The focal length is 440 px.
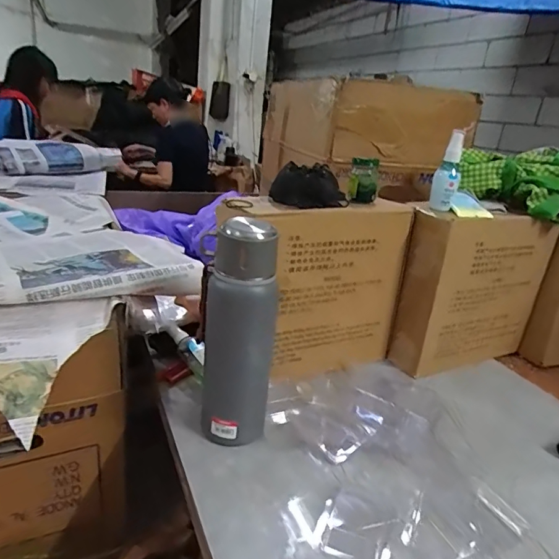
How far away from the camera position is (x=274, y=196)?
0.65m

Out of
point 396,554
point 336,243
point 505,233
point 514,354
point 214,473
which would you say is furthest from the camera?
point 514,354

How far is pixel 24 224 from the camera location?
34.76 inches

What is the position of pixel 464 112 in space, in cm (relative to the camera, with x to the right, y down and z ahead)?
(37.3, -33.8, 89.3)

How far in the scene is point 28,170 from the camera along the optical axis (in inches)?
53.31

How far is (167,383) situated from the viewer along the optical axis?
26.09 inches

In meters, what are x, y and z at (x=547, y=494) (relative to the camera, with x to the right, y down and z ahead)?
(0.322, 0.259, 0.532)

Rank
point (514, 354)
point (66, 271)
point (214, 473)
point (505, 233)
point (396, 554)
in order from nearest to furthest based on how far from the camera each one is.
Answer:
point (396, 554)
point (214, 473)
point (66, 271)
point (505, 233)
point (514, 354)

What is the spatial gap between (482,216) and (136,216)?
2.824ft

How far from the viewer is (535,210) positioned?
2.398 ft

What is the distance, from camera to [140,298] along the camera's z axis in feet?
2.00

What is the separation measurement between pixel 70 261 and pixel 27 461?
29.1 centimetres

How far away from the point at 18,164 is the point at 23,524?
107.8 centimetres

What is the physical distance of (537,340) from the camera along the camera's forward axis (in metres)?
0.85

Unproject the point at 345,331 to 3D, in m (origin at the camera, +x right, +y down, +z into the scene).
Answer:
(0.108, 0.084, 0.723)

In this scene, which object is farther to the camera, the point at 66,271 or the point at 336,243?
the point at 336,243

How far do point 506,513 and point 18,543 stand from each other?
0.69 meters

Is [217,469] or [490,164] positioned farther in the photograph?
[490,164]

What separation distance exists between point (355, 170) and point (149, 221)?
2.367 feet

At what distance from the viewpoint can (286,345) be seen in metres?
0.68

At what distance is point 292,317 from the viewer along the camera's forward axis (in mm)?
664

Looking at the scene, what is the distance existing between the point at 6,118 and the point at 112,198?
1.07 meters

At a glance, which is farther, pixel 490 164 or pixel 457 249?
pixel 490 164
